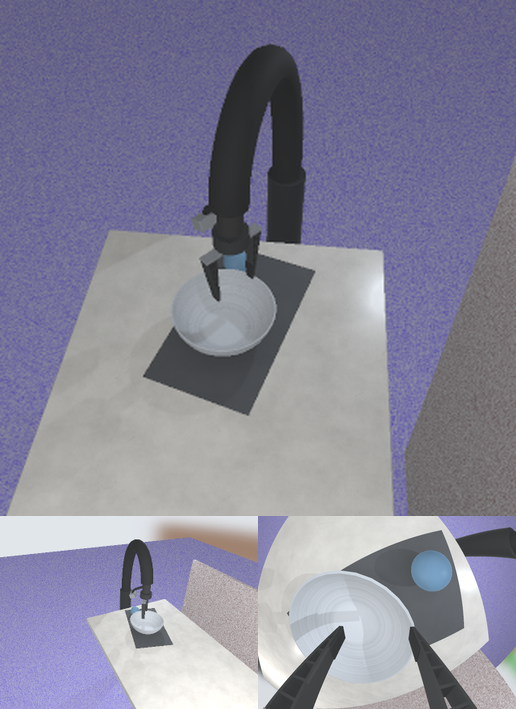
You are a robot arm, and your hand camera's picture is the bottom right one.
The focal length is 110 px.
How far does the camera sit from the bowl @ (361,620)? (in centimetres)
18.7 centimetres
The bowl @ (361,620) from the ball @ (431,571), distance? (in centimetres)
13.6 centimetres
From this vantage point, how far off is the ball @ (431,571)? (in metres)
0.108 metres
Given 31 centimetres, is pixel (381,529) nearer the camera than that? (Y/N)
Y
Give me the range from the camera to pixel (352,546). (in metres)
0.141 metres
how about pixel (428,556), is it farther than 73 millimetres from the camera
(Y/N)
Y
